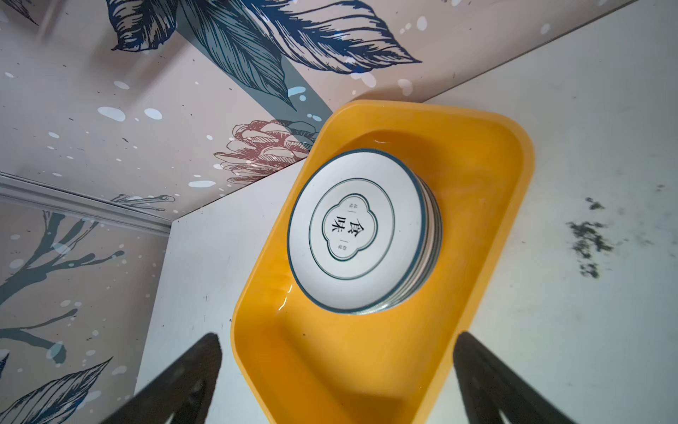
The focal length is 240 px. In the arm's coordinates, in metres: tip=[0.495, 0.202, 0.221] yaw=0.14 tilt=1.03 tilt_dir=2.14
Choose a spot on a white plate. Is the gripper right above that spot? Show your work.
White plate: at (356, 234)
Going straight down, the gripper lands at: (446, 330)
Offset right in the image ≈ -0.075 m
Offset up in the image ≈ 0.099 m
Image right, in the arm's axes = (cos(yaw), sin(yaw)) = (cos(0.14), sin(0.14)) = (0.990, 0.140)
Image up, in the arm's axes = (-sin(yaw), cos(yaw)) = (-0.140, 0.990)
Move = offset right * image right + offset up * image up = -0.075 * (0.990, 0.140) + 0.099 * (-0.140, 0.990) = (-0.088, 0.088) m
Target = tip + move = (0.495, 0.202) + (-0.088, 0.088) = (0.407, 0.290) m
Distance to move = sqrt((-0.088)^2 + 0.088^2) = 0.124 m
Lined up (within 0.02 m)? 0.124 >= 0.02, so no
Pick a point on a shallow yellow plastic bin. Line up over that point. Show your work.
Shallow yellow plastic bin: at (328, 367)
Going straight down, the gripper lands at: (446, 330)
Offset right in the image ≈ -0.150 m
Offset up in the image ≈ -0.039 m
Image right, in the arm's axes = (cos(yaw), sin(yaw)) = (cos(0.14), sin(0.14)) = (0.990, 0.140)
Image up, in the arm's axes = (-sin(yaw), cos(yaw)) = (-0.140, 0.990)
Move = offset right * image right + offset up * image up = -0.150 * (0.990, 0.140) + (-0.039) * (-0.140, 0.990) = (-0.143, -0.060) m
Target = tip + move = (0.495, 0.202) + (-0.143, -0.060) = (0.352, 0.142) m
Distance to move = sqrt((-0.143)^2 + (-0.060)^2) = 0.155 m
Lined up before moving (within 0.02 m)? 0.155 >= 0.02, so no
